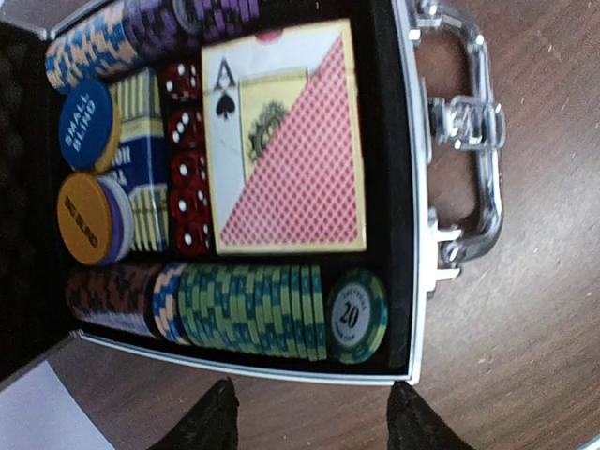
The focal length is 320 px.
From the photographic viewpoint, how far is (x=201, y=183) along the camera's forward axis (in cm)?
13.6

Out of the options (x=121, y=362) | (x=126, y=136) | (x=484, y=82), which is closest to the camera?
(x=484, y=82)

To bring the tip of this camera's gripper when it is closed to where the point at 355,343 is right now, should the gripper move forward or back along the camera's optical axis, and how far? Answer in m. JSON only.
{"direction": "forward", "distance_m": 0.023}

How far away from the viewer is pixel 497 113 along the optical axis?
10.6 centimetres

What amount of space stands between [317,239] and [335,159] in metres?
0.03

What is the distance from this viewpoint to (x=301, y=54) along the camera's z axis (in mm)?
108

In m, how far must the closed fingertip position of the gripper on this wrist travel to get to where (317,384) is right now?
0.08

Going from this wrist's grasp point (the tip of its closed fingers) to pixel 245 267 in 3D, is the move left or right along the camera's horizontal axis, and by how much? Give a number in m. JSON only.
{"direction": "left", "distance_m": 0.027}

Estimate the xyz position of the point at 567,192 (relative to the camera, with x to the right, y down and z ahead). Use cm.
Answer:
(12.3, -2.0, 11.4)

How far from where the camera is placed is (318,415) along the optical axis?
0.557 feet

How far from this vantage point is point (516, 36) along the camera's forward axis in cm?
10.6

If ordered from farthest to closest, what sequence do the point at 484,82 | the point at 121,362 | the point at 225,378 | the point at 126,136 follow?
the point at 121,362 > the point at 225,378 > the point at 126,136 > the point at 484,82

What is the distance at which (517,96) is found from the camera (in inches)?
4.44

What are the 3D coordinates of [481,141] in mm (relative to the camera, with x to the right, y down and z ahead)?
(67, -36, 107)

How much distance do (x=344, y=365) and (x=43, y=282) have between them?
0.19m

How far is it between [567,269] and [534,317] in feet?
0.10

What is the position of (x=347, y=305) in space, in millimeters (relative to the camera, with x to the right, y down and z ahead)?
(15, 27, 118)

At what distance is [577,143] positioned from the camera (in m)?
0.11

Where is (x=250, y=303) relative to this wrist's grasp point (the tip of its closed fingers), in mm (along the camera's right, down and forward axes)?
(-23, -27, 24)

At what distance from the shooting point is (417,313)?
11.0 cm

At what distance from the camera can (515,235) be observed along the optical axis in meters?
0.12

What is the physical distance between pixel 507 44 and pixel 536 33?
1.9 cm

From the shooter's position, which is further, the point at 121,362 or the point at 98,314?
the point at 121,362

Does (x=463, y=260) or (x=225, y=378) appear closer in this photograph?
(x=463, y=260)

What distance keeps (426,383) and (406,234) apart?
98 mm

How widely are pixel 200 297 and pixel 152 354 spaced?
0.200 ft
